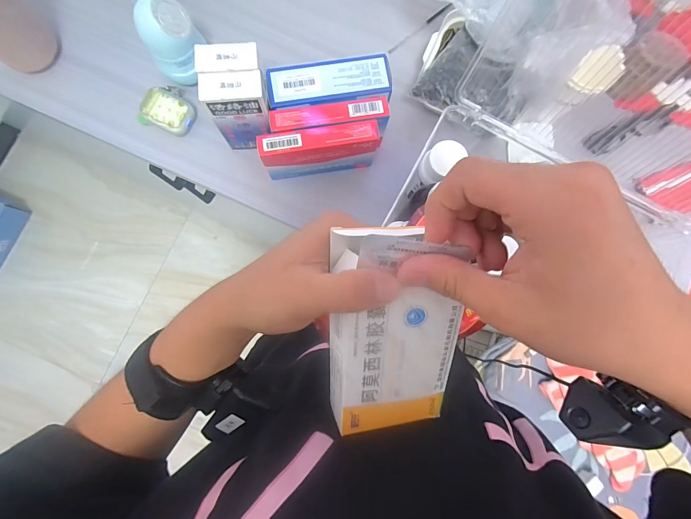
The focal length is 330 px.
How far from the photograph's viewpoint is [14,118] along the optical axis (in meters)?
1.30

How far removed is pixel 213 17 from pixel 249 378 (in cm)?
51.7

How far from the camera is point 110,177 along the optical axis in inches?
52.55

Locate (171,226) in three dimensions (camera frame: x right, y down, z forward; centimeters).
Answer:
(-69.7, -13.0, 130.8)

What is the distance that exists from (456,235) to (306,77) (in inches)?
12.30

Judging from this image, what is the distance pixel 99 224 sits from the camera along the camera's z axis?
1.34m

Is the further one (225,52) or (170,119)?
(170,119)

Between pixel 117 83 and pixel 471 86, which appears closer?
pixel 471 86

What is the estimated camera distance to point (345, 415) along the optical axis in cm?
20.6

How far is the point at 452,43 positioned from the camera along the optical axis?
42.2 cm

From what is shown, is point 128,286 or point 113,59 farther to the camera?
point 128,286

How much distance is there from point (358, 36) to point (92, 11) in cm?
37.7

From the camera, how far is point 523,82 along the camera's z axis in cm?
37.0

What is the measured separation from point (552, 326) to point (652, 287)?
0.04 metres

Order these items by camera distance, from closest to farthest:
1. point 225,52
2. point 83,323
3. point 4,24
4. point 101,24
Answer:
point 225,52, point 4,24, point 101,24, point 83,323

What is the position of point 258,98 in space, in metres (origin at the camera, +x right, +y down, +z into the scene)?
(-0.094, -0.174, 0.352)

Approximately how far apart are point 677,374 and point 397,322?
119 millimetres

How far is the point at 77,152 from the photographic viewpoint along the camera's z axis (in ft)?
4.37

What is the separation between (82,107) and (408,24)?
483mm

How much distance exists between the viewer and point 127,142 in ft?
1.49

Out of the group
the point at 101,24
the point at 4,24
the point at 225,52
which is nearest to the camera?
the point at 225,52

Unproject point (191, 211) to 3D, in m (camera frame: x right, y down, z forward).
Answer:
(-0.619, -0.191, 1.315)

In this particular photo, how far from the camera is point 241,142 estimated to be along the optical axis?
434mm
